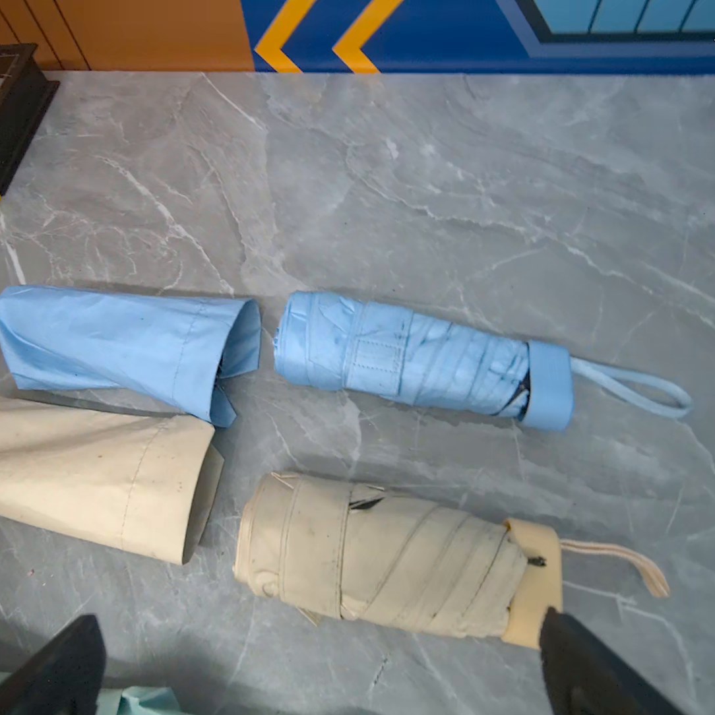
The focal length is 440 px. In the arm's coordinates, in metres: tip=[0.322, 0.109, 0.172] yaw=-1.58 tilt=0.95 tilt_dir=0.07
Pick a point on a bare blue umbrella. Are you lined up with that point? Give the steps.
Bare blue umbrella: at (417, 364)
Where the gripper would land if it went straight down: (360, 641)
Error right in the image ≈ 0.039 m
Error up in the image ≈ 0.132 m
Image right, in the arm's axes = (cos(yaw), sin(yaw)) = (cos(-1.58), sin(-1.58)) = (-0.009, -1.000)
Image up, in the arm's axes = (-sin(yaw), cos(yaw)) = (1.000, -0.009)
Move = error right × image right + error up × image up = 0.039 × (-0.009, -1.000) + 0.132 × (1.000, -0.009) = (0.132, -0.040) m
New position = tip + move = (0.322, 0.109) + (0.132, -0.040) = (0.454, 0.069) m
Distance to move = √(0.132² + (-0.040)²) = 0.138 m
Lined up (within 0.02 m)? 0.138 ≥ 0.02, so no
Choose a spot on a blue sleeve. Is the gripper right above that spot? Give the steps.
Blue sleeve: at (123, 342)
Where the gripper would land if it went straight down: (360, 641)
Error right in the image ≈ -0.144 m
Error up in the image ≈ 0.155 m
Image right, in the arm's axes = (cos(yaw), sin(yaw)) = (cos(-1.58), sin(-1.58)) = (-0.009, -1.000)
Image up, in the arm's axes = (-sin(yaw), cos(yaw)) = (1.000, -0.009)
Move = error right × image right + error up × image up = -0.144 × (-0.009, -1.000) + 0.155 × (1.000, -0.009) = (0.156, 0.143) m
New position = tip + move = (0.322, 0.109) + (0.156, 0.143) = (0.478, 0.252) m
Distance to move = √(0.156² + 0.143²) = 0.212 m
Lined up (within 0.02 m)? 0.212 ≥ 0.02, so no
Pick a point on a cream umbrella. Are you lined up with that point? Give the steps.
Cream umbrella: at (389, 561)
Where the gripper would land if it went straight down: (360, 641)
Error right in the image ≈ 0.017 m
Error up in the image ≈ 0.030 m
Image right, in the arm's axes = (cos(yaw), sin(yaw)) = (cos(-1.58), sin(-1.58)) = (-0.009, -1.000)
Image up, in the arm's axes = (-sin(yaw), cos(yaw)) = (1.000, -0.009)
Move = error right × image right + error up × image up = 0.017 × (-0.009, -1.000) + 0.030 × (1.000, -0.009) = (0.030, -0.017) m
New position = tip + move = (0.322, 0.109) + (0.030, -0.017) = (0.352, 0.092) m
Distance to move = √(0.030² + (-0.017)²) = 0.034 m
Lined up (within 0.02 m)? 0.034 ≥ 0.02, so no
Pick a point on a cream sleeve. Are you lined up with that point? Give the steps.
Cream sleeve: at (67, 472)
Where the gripper would land if it went straight down: (360, 641)
Error right in the image ≈ -0.162 m
Error up in the image ≈ 0.078 m
Image right, in the arm's axes = (cos(yaw), sin(yaw)) = (cos(-1.58), sin(-1.58)) = (-0.009, -1.000)
Image up, in the arm's axes = (-sin(yaw), cos(yaw)) = (1.000, -0.009)
Move = error right × image right + error up × image up = -0.162 × (-0.009, -1.000) + 0.078 × (1.000, -0.009) = (0.079, 0.161) m
New position = tip + move = (0.322, 0.109) + (0.079, 0.161) = (0.401, 0.270) m
Distance to move = √(0.079² + 0.161²) = 0.179 m
Lined up (within 0.02 m)? 0.179 ≥ 0.02, so no
